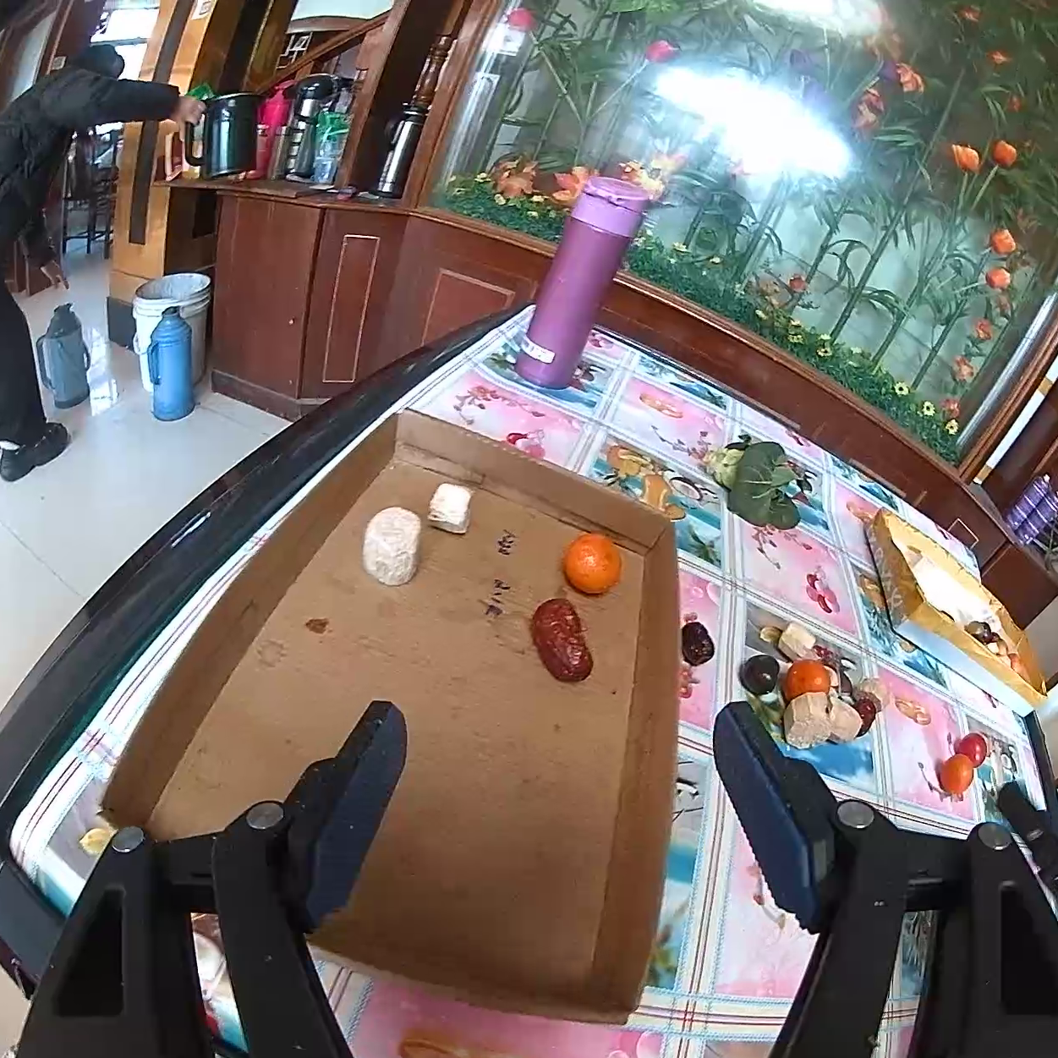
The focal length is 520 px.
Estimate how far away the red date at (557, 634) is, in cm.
26.9
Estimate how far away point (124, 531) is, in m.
0.998
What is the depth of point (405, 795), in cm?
20.0
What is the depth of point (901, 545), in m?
0.555
